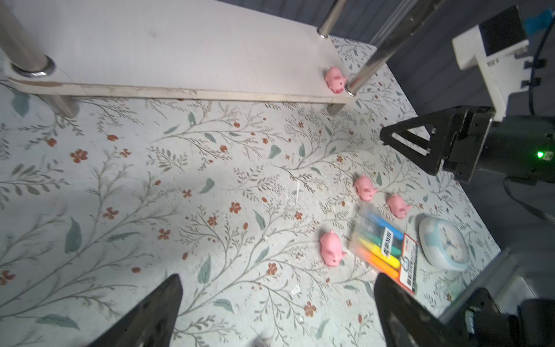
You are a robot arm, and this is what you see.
Quick sanity check: is the pink pig @ x=332, y=252 closer than 40 centimetres to the end effector tips?
a) No
b) Yes
b
you're the gripper. is the figurine @ x=367, y=190 less than 13 centimetres from your fingertips?
a) No
b) Yes
a
